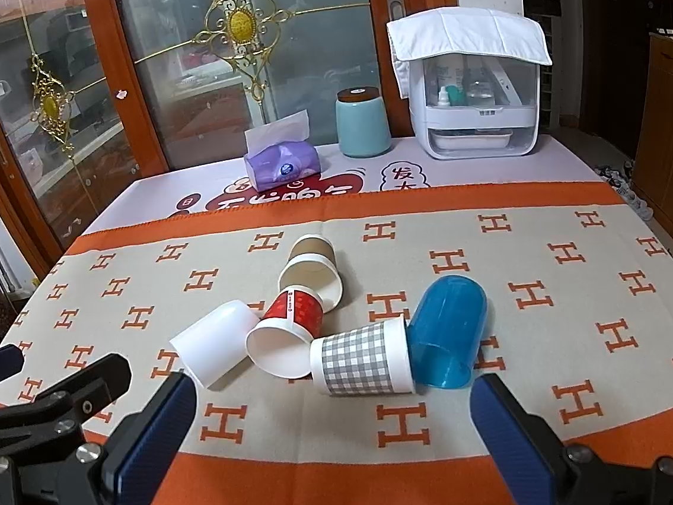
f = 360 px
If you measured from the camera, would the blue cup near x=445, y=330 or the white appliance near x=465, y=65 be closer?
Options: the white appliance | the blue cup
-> the blue cup
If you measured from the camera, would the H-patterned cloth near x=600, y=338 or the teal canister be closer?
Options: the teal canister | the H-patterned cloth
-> the H-patterned cloth
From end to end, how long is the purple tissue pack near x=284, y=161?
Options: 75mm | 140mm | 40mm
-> 140mm
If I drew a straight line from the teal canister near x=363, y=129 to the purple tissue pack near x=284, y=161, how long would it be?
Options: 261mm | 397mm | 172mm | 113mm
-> 172mm
